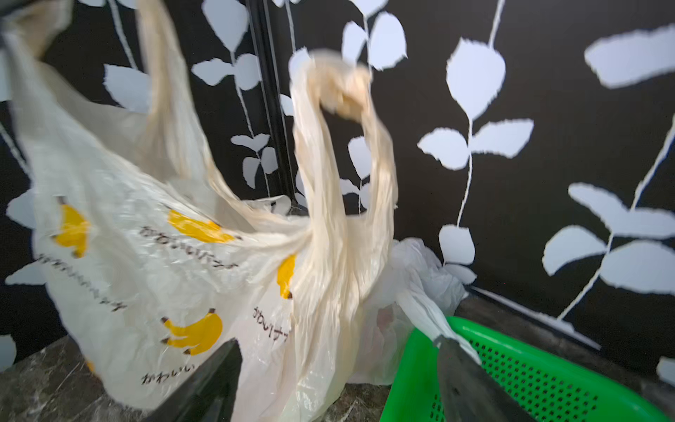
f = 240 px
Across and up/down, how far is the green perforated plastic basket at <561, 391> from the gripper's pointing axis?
Right 265 mm, down 211 mm.
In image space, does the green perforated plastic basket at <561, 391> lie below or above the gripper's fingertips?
Below.
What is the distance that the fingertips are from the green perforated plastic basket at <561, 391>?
About 355 mm.
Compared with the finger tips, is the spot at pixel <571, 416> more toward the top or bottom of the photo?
Bottom.
